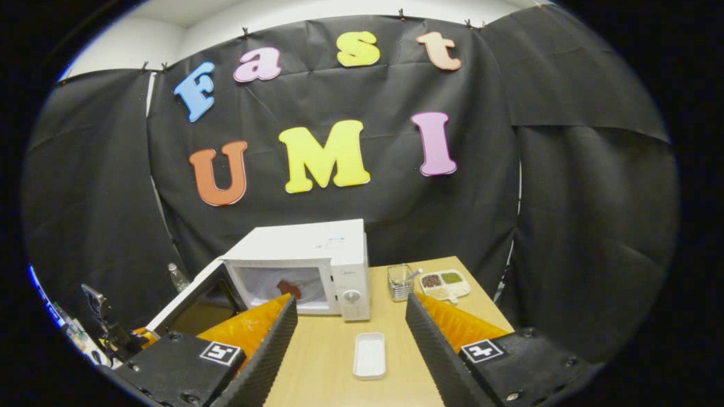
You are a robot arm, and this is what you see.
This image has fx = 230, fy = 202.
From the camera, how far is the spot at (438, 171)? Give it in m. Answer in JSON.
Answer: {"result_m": 0.909}
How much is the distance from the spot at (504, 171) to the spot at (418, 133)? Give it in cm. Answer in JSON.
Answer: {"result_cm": 46.5}
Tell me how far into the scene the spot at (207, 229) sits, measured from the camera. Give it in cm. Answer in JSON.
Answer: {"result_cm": 89.1}
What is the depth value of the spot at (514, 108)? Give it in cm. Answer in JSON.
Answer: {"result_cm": 75.6}
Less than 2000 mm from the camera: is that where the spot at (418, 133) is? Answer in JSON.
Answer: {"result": true}
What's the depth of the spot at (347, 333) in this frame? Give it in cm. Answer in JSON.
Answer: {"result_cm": 52.3}
